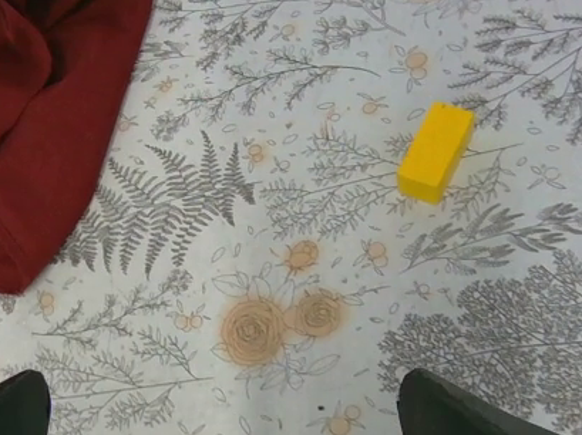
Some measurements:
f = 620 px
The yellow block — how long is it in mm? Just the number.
56
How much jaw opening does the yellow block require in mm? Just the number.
27
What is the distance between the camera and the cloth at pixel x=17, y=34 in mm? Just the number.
458
